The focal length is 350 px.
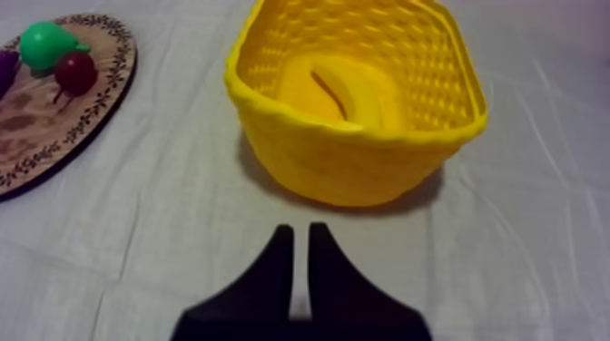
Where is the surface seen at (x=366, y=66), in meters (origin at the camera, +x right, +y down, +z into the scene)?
(0.058, -0.120, 0.390)

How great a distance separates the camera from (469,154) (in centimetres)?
34.1

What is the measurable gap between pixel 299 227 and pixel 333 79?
0.577ft

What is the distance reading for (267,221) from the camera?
272 millimetres

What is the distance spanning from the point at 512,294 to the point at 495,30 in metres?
0.45

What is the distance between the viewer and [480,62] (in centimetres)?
44.4

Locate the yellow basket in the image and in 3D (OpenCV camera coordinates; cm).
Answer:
(354,163), at (2.4, -0.5, 21.7)

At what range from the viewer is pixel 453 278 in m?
0.26

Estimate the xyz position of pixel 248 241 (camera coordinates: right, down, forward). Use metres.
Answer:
(-0.051, 0.053, 0.261)

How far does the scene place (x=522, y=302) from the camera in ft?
0.84

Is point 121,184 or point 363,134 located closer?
point 363,134

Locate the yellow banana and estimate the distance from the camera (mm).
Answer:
(349,90), 366 mm

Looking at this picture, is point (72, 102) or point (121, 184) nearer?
point (121, 184)

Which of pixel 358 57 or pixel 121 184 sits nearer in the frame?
pixel 121 184

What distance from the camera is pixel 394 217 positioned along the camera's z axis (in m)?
0.29

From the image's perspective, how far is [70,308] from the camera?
0.672ft

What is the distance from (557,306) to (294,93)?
0.34 metres

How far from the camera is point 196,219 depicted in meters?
0.27

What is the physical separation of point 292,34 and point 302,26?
14 mm
